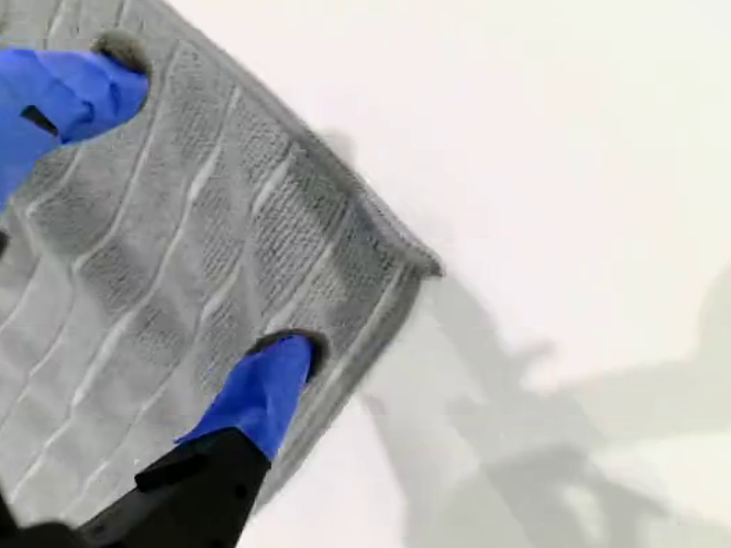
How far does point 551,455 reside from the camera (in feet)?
0.559

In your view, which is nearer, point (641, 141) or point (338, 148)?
point (641, 141)

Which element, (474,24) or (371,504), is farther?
(371,504)

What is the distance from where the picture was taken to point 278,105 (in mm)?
185

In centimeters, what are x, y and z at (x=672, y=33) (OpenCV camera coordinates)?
(6.6, -5.2, 13.9)

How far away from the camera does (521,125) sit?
0.513 feet

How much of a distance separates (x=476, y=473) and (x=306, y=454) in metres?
0.058

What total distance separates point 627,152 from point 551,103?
21mm

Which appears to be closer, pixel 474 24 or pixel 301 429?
pixel 474 24

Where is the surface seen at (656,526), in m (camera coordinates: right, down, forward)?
(0.074, 0.065, 0.162)

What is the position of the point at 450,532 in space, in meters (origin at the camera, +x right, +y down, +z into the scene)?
(0.026, 0.078, 0.190)

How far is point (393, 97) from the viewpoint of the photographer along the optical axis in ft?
0.557

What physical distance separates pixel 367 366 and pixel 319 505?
0.184 ft

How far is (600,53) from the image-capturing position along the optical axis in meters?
0.146

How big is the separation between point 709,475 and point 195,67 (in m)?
0.182

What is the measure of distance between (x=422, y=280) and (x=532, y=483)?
6.4 cm

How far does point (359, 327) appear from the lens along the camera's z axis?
0.187 metres

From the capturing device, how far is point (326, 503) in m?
0.208

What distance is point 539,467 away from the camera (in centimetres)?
17.3

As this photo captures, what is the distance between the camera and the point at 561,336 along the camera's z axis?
0.163 meters

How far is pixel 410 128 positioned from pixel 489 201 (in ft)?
0.096
